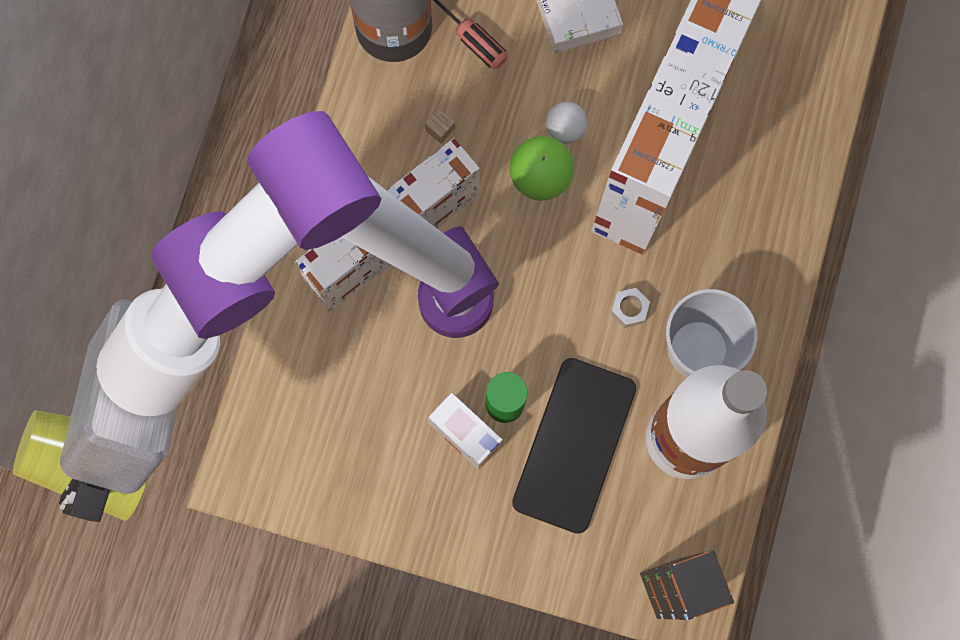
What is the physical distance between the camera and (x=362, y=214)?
2.757 feet

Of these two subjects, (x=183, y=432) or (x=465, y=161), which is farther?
(x=183, y=432)

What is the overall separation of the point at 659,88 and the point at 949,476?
0.502 meters

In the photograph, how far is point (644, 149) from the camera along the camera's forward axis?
121.3cm

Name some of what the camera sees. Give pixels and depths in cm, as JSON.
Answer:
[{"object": "nut", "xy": [635, 297], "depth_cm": 138.2}]

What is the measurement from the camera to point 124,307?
102.4 cm

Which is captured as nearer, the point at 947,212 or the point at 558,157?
the point at 558,157

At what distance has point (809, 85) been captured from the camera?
1438 mm

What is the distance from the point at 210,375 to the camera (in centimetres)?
225.0

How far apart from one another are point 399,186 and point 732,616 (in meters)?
0.494

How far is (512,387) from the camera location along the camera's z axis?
4.271ft

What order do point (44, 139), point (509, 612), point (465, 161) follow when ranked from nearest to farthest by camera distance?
point (465, 161)
point (44, 139)
point (509, 612)

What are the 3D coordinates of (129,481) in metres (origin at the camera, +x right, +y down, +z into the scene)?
(-0.240, 0.111, 1.006)

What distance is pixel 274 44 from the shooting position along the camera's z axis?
7.727 feet

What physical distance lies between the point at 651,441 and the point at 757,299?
0.180m

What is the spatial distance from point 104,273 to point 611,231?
2.976 ft

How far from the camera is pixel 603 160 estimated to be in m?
1.422

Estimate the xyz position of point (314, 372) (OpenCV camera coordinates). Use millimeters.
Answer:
(-155, 49, 1379)
